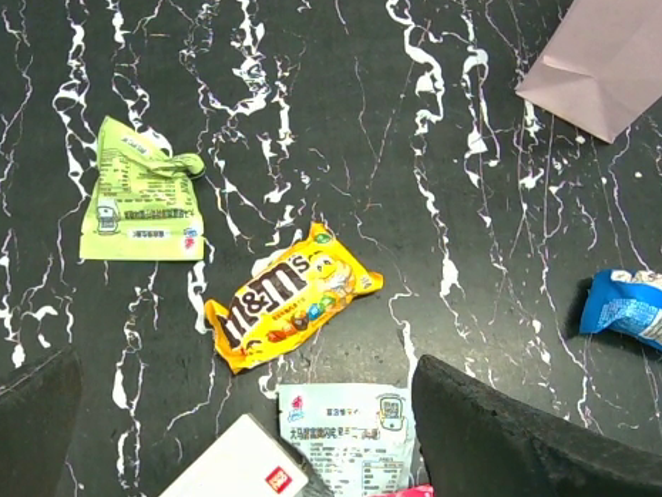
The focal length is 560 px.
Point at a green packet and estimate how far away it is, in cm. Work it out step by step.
Location: (141, 217)
Opposite edges: (141, 260), (143, 136)
Span in the image = √((143 - 141)² + (260 - 136)²) = 124 px
Real span ≈ 9.0 cm
Depth = focal length · real span / span in the image = 560 · 9.0 / 124 = 40.6 cm
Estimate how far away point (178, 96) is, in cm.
43.3
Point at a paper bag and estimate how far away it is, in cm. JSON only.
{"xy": [638, 27], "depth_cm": 33.8}
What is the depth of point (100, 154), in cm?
39.2
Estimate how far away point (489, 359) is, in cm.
37.9
